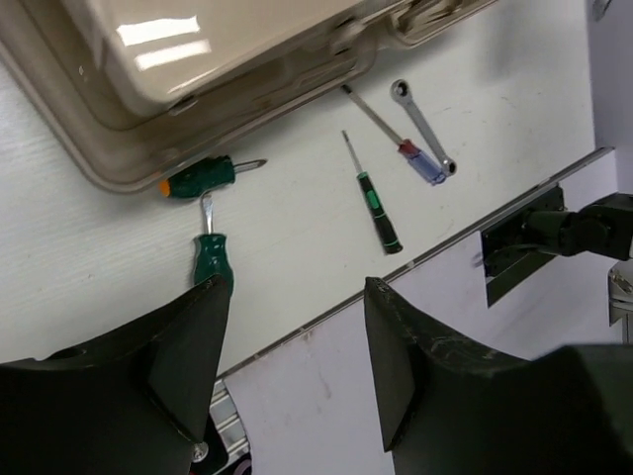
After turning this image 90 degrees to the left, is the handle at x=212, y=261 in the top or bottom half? bottom
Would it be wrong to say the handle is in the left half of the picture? no
